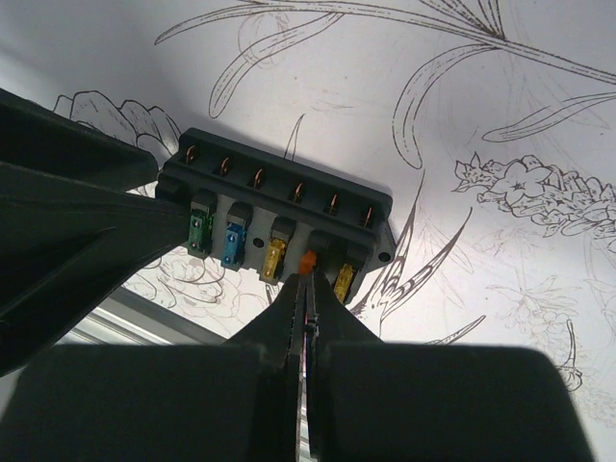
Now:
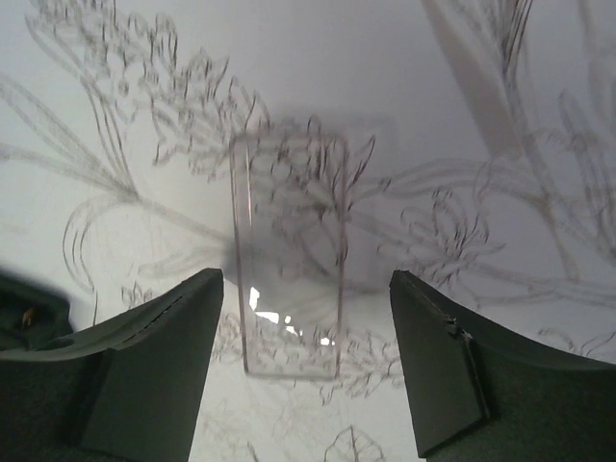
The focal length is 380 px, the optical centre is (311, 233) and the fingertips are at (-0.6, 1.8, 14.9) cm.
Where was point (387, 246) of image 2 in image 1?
out of view
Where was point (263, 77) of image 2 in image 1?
out of view
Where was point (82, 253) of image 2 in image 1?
[415, 122]
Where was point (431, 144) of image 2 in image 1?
out of view
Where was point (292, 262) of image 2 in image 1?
out of view
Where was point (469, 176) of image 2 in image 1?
out of view
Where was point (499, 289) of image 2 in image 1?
out of view
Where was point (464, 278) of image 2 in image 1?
out of view
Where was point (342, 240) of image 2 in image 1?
out of view
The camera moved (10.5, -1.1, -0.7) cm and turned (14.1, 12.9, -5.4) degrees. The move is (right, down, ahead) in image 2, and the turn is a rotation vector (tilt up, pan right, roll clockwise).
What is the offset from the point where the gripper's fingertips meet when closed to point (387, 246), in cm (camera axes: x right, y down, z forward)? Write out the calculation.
Same point in image 1: out of view, so can't triangulate
Depth ≈ 14.8 cm
Right of the camera = (x − centre x) × depth / focal length = (387 − 311) × 14.8 / 380 = 3.0 cm
Down from the camera = (y − centre y) × depth / focal length = (246 − 233) × 14.8 / 380 = 0.5 cm
From the fingertips = (right, down, depth) − fingertips = (3.0, 0.5, 14.8) − (-0.6, 1.8, 14.9) = (3.6, -1.3, -0.1) cm
Between the fingers? maybe
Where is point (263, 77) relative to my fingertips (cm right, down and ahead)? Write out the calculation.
Same point in image 1: out of view, so can't triangulate
Depth ≈ 13.0 cm
Right of the camera = (x − centre x) × depth / focal length = (263 − 311) × 13.0 / 380 = -1.6 cm
Down from the camera = (y − centre y) × depth / focal length = (77 − 233) × 13.0 / 380 = -5.3 cm
From the fingertips = (right, down, depth) − fingertips = (-1.6, -5.3, 13.0) − (-0.6, 1.8, 14.9) = (-1.0, -7.1, -1.9) cm
Between the fingers? no
